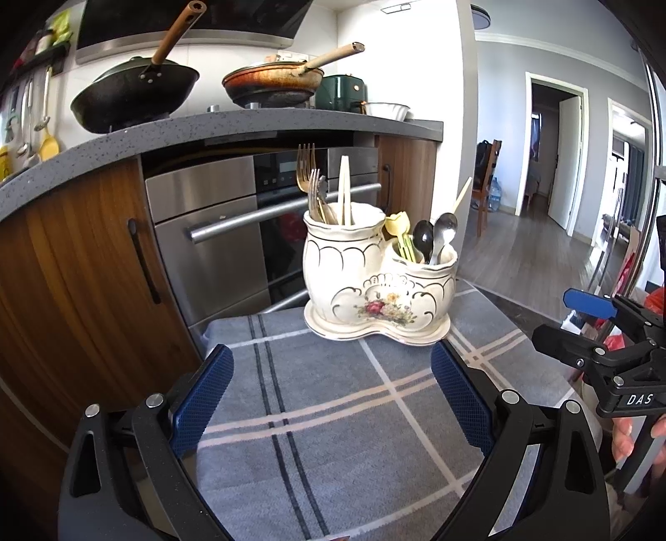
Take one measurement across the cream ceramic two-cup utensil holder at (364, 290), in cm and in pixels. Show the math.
Actual size ~ 15.9 cm
Opposite edges: (303, 268), (454, 278)
Size in pixels = sqrt((454 - 303)**2 + (278 - 268)**2) = 151 px
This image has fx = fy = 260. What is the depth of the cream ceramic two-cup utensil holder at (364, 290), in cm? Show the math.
Depth = focal length * actual size / size in pixels = 260 * 15.9 / 151 = 27.4 cm
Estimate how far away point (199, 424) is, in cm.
7.0
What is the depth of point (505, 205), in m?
2.80
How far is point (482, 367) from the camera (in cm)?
25.8
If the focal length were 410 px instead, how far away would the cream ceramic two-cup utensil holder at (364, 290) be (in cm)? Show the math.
Depth = focal length * actual size / size in pixels = 410 * 15.9 / 151 = 43.2 cm
